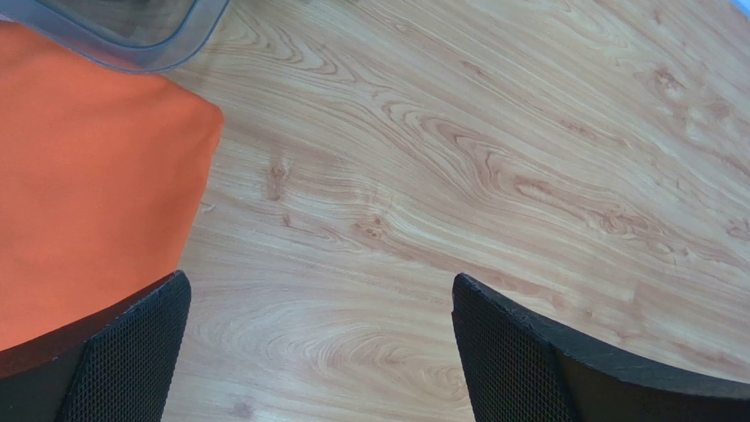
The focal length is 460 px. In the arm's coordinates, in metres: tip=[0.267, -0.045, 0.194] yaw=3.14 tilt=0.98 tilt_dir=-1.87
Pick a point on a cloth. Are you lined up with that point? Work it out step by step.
Cloth: pixel (40, 151)
Spot straight below the gripper: (215, 261)
Offset right in the image ≈ -0.101 m
Offset up in the image ≈ 0.058 m
Image right, in the arm's axes = (cos(yaw), sin(yaw)) = (cos(3.14), sin(3.14)) = (-1.000, 0.002)
Image up, in the arm's axes = (-sin(yaw), cos(yaw)) = (-0.002, -1.000)
Move = offset right × image right + offset up × image up = -0.101 × (-1.000, 0.002) + 0.058 × (-0.002, -1.000) = (0.101, -0.058) m
Goal = tip + move = (0.267, -0.045) + (0.101, -0.058) = (0.368, -0.103) m
Distance to move = √(0.101² + (-0.058)²) = 0.116 m
Lined up (within 0.02 m)? 0.116 ≥ 0.02, so no
